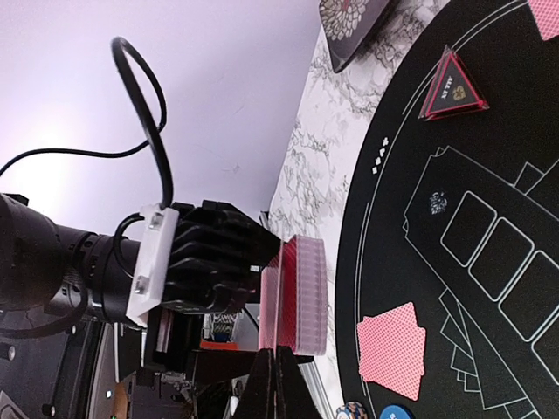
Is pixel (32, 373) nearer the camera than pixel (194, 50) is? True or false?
false
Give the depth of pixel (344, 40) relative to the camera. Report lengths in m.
0.365
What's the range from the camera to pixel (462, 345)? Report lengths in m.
0.165
